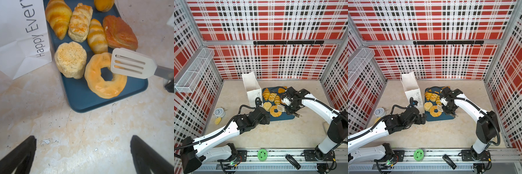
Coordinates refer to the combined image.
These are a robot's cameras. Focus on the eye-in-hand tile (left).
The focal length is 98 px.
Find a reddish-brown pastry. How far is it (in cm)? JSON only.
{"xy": [119, 33], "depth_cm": 30.1}
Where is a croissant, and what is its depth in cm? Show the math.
Pixel: (57, 16)
Endpoints: (49, 24), (71, 10)
Span in the image = √((71 − 49)² + (24 − 10)²) = 26 px
True span ≈ 7.4 cm
Depth = focal length × true span ÷ span in the image = 98 × 7.4 ÷ 26 = 27.9 cm
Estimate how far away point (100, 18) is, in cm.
35.9
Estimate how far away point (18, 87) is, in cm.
25.1
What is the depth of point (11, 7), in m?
0.120
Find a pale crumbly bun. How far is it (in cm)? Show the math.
Pixel: (70, 60)
Endpoints: (67, 77), (73, 41)
Span in the image = √((73 − 67)² + (77 − 41)²) = 36 px
True span ≈ 8.9 cm
Depth = focal length × true span ÷ span in the image = 98 × 8.9 ÷ 36 = 24.2 cm
